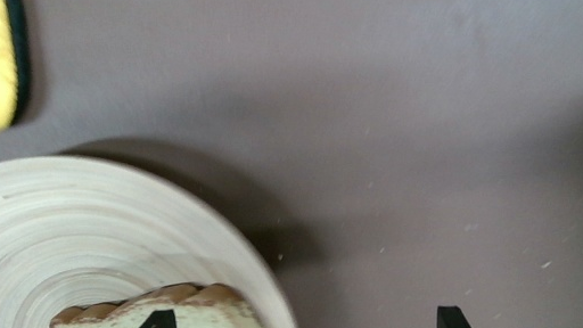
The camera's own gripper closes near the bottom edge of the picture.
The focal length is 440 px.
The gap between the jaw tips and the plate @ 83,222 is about 0.19 m.
